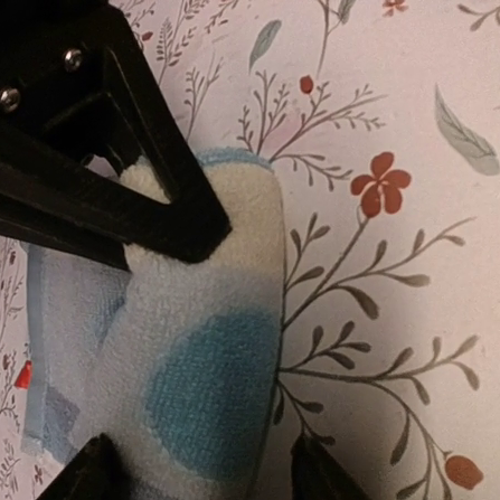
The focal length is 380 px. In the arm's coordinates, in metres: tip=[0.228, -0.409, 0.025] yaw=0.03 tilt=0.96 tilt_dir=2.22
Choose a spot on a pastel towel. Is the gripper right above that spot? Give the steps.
Pastel towel: at (156, 357)
Spot straight below the gripper: (202, 456)
Error right in the picture: about -0.001 m
Error up in the picture: about 0.026 m
Picture right, in the arm's axes = (cos(yaw), sin(yaw)) = (cos(0.03), sin(0.03)) = (1.000, 0.030)
Picture up, in the arm's axes = (-sin(yaw), cos(yaw)) = (-0.030, 1.000)
Move = error right * picture right + error up * picture up = -0.001 * (1.000, 0.030) + 0.026 * (-0.030, 1.000) = (-0.002, 0.026) m
New position = tip + move = (0.228, -0.409) + (-0.002, 0.026) = (0.226, -0.383) m
Distance to move = sqrt((-0.002)^2 + 0.026^2) = 0.026 m
Lined up (within 0.02 m)? 0.026 >= 0.02, so no
